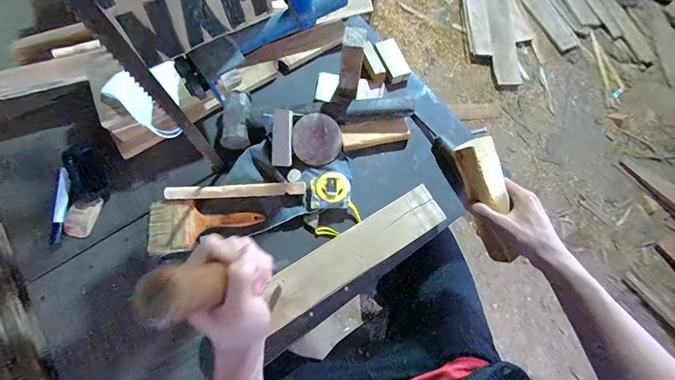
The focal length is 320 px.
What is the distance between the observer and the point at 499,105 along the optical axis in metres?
1.638

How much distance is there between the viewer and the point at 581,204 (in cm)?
141.9

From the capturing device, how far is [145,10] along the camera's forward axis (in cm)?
32.3

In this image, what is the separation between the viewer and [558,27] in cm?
178.6

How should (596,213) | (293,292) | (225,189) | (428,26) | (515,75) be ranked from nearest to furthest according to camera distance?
(293,292), (225,189), (596,213), (515,75), (428,26)

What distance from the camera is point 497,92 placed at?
164.2cm

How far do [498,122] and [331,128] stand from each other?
1.252 meters

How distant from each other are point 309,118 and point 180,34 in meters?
0.254

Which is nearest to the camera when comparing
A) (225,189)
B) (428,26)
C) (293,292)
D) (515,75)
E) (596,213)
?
(293,292)

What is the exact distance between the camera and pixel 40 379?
1.020 meters

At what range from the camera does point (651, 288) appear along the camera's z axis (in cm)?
126.2

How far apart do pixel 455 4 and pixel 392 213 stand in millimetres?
1770

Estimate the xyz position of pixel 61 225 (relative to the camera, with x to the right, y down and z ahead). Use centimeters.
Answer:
(-45.6, 5.8, 53.1)

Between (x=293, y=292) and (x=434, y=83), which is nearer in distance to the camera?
(x=293, y=292)

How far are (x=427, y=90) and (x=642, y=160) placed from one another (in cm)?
150.4

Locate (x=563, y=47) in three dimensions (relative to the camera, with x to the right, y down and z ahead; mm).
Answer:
(1240, -783, 1762)

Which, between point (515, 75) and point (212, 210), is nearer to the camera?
point (212, 210)

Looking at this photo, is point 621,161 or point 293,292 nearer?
point 293,292

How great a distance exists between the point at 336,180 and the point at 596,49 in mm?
2026

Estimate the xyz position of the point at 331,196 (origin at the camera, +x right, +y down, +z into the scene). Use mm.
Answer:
(-11, 12, 553)

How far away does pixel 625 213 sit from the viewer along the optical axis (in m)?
1.407

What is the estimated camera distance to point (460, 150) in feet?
1.463

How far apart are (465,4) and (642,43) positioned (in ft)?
3.260
